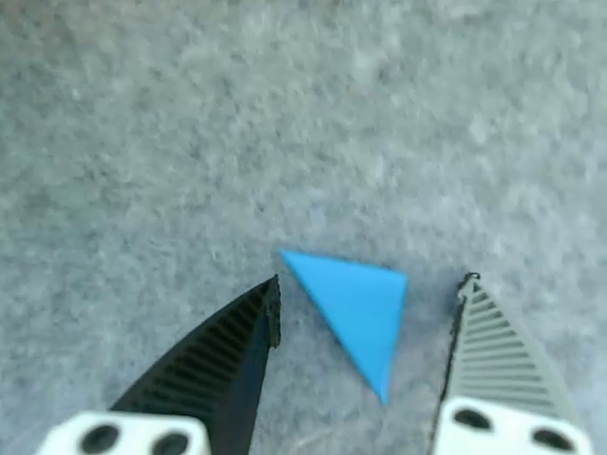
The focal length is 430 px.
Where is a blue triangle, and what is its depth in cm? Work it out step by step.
Location: (353, 304)
Edges: (332, 328), (406, 278)
Size in the image = sqrt((406 - 332)^2 + (328 - 278)^2) = 89 px
Real size ≈ 2.3 cm
Distance from the camera = focal length * real size / size in the image = 430 * 2.3 / 89 = 11.1 cm
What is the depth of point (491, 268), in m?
0.120
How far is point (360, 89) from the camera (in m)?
0.123
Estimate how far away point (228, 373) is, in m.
0.092
